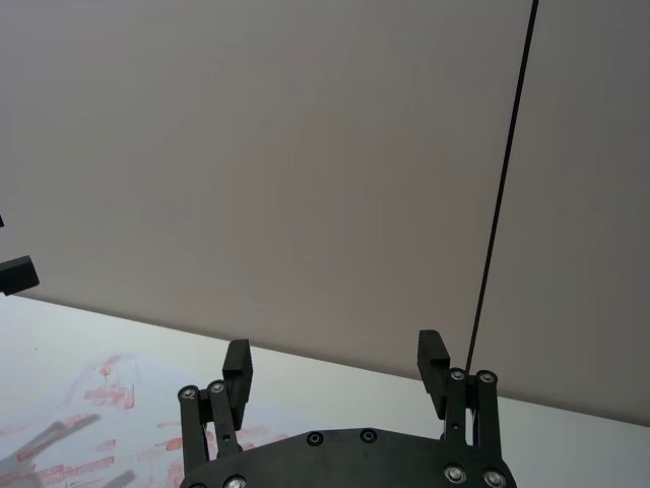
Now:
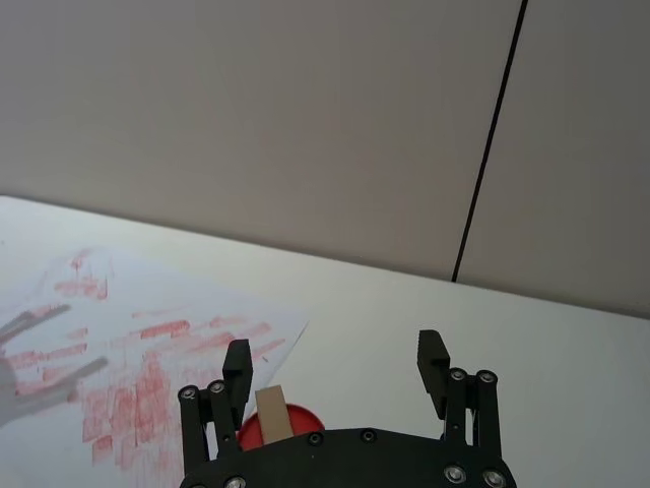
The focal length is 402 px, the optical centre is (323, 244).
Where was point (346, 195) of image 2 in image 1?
[360, 307]
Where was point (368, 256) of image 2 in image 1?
[381, 363]
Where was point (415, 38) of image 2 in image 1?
[418, 180]
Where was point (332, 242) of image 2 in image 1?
[347, 349]
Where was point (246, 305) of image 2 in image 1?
[266, 415]
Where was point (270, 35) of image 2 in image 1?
[295, 175]
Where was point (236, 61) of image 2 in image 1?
[264, 194]
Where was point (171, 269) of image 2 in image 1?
[194, 377]
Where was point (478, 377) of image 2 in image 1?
on the gripper
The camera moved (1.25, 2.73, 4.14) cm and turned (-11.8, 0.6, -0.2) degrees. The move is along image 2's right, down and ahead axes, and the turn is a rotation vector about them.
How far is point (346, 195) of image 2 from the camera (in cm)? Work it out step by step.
Same point in image 1: (360, 307)
Lens distortion: small
Corrected for the turn = (360, 307) rotated by (11.8, -0.6, 0.2) degrees = (355, 224)
Disparity in y = 224 - 195 = 29 px
Pixels from centre = 224 - 244 = -20 px
Depth = (focal length * move down - pixels from centre * move ahead) / disparity = (402 * 2.73 - (-20) * 4.14) / 29 = (1097.46 - (-82.8)) / 29 = 1180.26 / 29 = 40.7 cm
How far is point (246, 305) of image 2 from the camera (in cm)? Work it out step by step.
Same point in image 1: (266, 415)
Lens distortion: small
Corrected for the turn = (266, 415) rotated by (11.8, -0.6, 0.2) degrees = (265, 324)
Disparity in x = 265 - 246 = 19 px
Pixels from centre = 265 - 323 = -58 px
Depth = (focal length * move right - pixels from centre * move ahead) / disparity = (402 * 1.25 - (-58) * 4.14) / 19 = (502.5 - (-240.12)) / 19 = 742.62 / 19 = 39.1 cm
